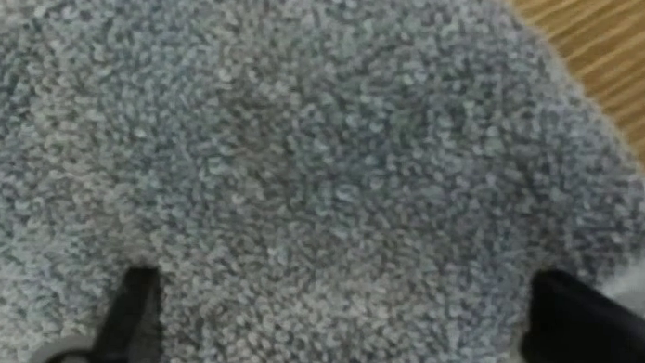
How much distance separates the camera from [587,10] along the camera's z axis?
0.526ft

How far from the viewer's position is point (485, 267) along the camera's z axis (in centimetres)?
16.6

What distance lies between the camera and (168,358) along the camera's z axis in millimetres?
159

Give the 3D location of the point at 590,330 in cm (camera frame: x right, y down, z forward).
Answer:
(5.2, 2.9, 14.0)

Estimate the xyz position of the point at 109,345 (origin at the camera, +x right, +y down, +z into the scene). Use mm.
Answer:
(-37, 28, 112)

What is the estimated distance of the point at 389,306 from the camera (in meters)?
0.165

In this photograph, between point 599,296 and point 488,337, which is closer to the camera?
point 599,296

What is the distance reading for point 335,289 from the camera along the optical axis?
163mm

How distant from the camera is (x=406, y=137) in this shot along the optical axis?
159 millimetres

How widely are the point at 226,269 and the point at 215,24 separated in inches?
2.22

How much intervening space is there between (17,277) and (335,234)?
0.251 feet

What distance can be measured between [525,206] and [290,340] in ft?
0.205

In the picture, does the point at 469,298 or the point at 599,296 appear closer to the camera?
the point at 599,296

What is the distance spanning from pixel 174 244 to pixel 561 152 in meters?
0.091

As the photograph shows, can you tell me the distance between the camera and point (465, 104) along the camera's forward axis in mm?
159

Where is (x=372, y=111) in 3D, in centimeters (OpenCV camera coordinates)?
(1.1, -1.5, 15.6)

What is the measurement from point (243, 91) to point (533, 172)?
0.224 ft

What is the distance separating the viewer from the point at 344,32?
15.3 centimetres

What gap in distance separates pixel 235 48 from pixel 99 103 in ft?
0.108

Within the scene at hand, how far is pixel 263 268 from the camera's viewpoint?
16.1 centimetres
